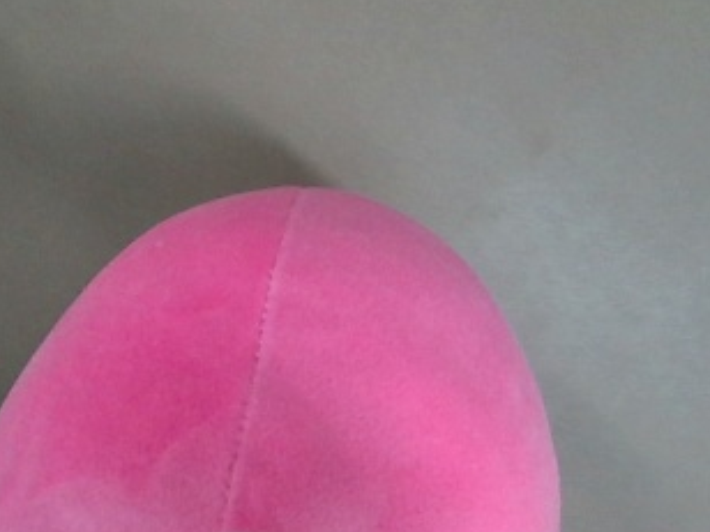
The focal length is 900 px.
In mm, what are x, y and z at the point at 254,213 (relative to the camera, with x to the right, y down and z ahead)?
(-25, -13, 220)

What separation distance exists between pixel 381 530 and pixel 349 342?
0.042 metres

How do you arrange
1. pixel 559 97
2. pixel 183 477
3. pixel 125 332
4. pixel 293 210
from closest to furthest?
pixel 183 477, pixel 125 332, pixel 293 210, pixel 559 97

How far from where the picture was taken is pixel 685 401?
0.381 metres

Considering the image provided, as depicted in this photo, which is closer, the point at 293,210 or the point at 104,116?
the point at 293,210

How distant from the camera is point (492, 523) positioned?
7.33 inches

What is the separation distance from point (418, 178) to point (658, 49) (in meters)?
0.107

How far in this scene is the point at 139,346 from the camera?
0.631 feet

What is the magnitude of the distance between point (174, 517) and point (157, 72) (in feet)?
0.813

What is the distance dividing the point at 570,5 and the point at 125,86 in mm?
182

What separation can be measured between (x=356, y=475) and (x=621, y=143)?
0.240 m

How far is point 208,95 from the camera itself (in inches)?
14.74

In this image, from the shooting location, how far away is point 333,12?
37.0 cm

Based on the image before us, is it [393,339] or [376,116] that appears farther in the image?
[376,116]

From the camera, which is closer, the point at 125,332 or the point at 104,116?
the point at 125,332

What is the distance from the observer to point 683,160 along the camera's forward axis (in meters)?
0.371

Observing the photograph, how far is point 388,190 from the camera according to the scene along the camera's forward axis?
0.376m

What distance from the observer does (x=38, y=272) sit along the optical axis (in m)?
0.384

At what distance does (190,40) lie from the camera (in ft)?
1.223

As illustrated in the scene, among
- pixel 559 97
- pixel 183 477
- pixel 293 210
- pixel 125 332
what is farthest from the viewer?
pixel 559 97

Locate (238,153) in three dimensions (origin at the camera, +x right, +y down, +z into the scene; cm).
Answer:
(-4.9, -4.6, 37.6)

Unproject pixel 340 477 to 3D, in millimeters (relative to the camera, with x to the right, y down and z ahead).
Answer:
(-3, 42, 175)

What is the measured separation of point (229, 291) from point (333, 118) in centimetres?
18.8
